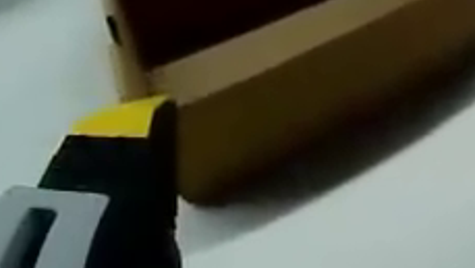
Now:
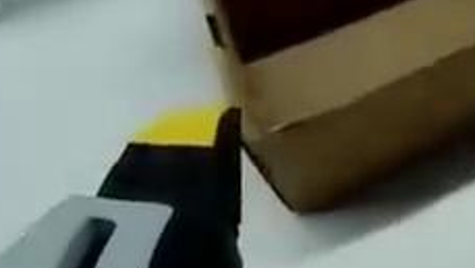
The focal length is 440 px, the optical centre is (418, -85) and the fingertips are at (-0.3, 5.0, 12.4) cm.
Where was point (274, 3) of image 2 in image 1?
[175, 10]
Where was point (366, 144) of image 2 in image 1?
[254, 138]
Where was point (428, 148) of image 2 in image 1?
[312, 142]
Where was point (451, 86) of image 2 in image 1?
[332, 81]
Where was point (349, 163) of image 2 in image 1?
[239, 156]
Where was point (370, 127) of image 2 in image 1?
[256, 122]
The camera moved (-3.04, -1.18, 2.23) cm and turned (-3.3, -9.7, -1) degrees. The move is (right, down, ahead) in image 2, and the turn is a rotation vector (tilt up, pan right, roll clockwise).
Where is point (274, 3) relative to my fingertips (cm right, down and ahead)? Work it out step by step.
In image 1: (175, 10)
Lens distortion: too large to triangulate
Depth ≈ 31.1 cm
Right of the camera ≈ -10.7 cm
Down from the camera ≈ 6.5 cm
From the fingertips = (right, down, depth) − fingertips = (-10.7, 6.5, 31.1) − (-0.3, 5.0, 12.4) = (-10.4, 1.5, 18.7) cm
Would the fingertips close on that exact spot? no
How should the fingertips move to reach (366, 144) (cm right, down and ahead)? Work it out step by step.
In image 1: (254, 138)
Lens distortion: too large to triangulate
Depth ≈ 20.4 cm
Right of the camera ≈ -2.7 cm
Down from the camera ≈ 11.8 cm
From the fingertips = (right, down, depth) − fingertips = (-2.7, 11.8, 20.4) − (-0.3, 5.0, 12.4) = (-2.4, 6.8, 8.0) cm
Would the fingertips close on that exact spot? no
